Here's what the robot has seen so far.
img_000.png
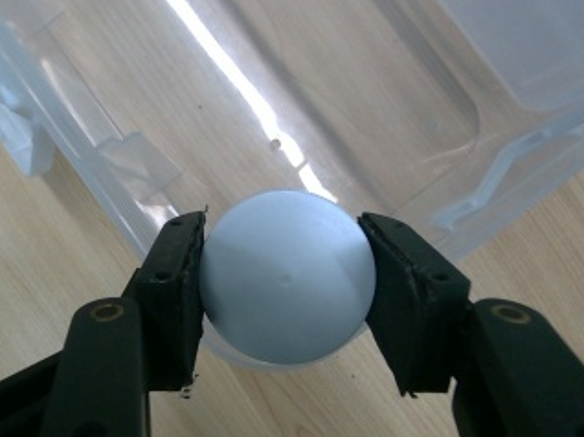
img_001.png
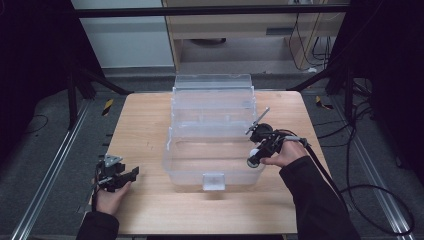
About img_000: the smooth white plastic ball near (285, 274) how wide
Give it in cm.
3.7 cm

